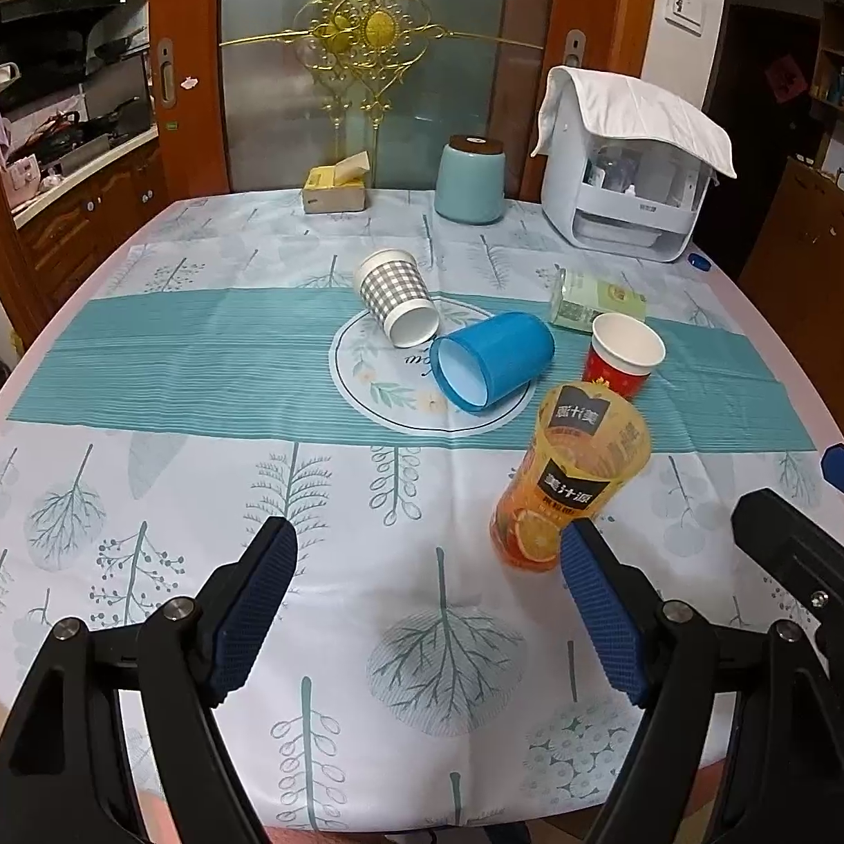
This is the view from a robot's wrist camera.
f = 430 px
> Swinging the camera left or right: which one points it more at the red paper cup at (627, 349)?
right
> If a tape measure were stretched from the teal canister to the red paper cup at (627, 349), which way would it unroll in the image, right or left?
right
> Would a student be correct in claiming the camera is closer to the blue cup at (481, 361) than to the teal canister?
yes
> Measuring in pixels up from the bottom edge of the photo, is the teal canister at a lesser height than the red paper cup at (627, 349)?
no
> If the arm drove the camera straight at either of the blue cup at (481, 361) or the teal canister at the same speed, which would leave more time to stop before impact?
the teal canister
